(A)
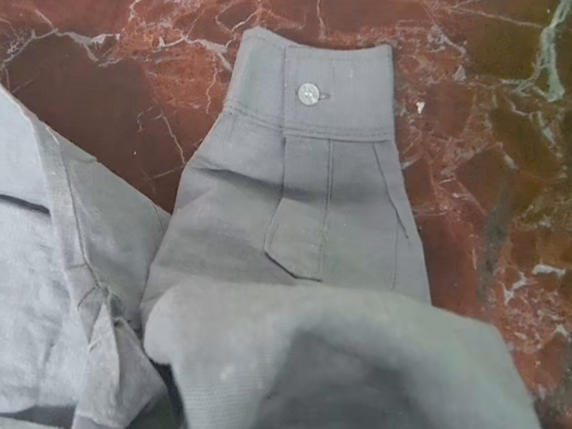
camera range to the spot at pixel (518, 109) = 281 mm
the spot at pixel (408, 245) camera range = 260 mm
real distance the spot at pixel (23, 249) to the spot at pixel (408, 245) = 210 mm
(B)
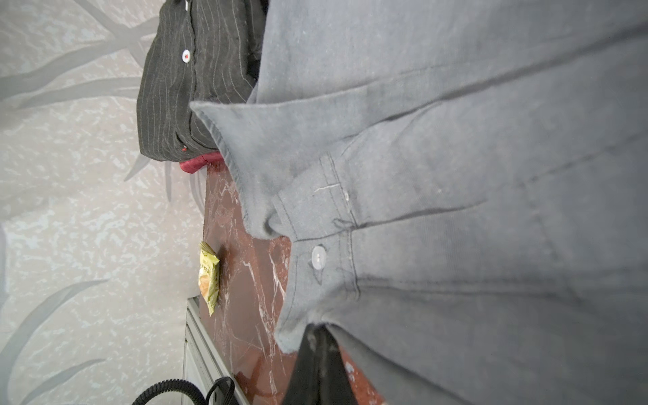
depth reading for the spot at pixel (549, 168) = 67 mm
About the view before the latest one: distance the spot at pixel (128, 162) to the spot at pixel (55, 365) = 110 mm
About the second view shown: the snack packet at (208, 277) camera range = 311 mm
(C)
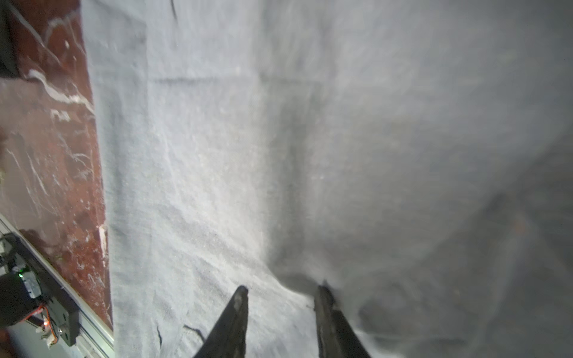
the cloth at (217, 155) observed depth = 99 mm
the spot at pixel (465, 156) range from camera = 61 mm
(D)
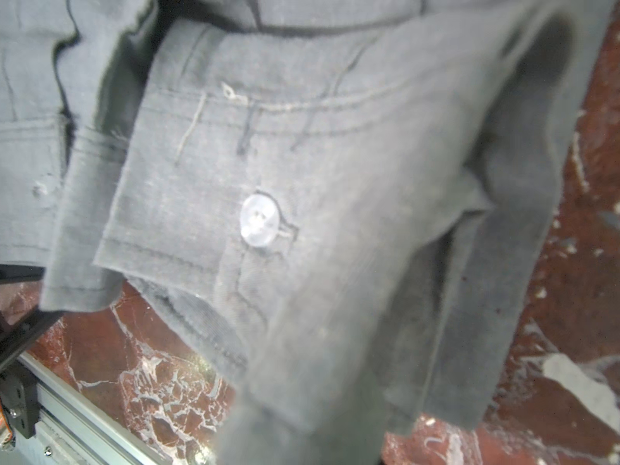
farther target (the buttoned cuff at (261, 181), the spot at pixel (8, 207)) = the spot at pixel (8, 207)
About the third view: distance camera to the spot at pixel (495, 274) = 64 mm
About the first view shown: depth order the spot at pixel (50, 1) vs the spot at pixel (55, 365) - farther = the spot at pixel (50, 1)
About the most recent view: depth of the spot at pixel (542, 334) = 89 mm
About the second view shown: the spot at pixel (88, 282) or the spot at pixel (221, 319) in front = the spot at pixel (221, 319)
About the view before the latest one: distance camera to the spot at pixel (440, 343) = 74 mm
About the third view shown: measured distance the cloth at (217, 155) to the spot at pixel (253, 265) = 56 mm
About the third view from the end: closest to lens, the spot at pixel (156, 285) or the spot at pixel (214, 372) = the spot at pixel (214, 372)
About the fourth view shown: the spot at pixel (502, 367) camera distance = 95 mm
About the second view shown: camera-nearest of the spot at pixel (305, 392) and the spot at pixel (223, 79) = the spot at pixel (305, 392)
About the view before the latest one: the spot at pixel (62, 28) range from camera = 162 mm
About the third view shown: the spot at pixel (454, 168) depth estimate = 62 mm
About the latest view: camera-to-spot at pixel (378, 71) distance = 62 mm
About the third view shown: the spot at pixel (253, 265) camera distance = 104 mm
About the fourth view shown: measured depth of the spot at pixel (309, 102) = 68 mm
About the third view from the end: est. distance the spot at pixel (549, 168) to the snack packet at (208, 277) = 341 mm
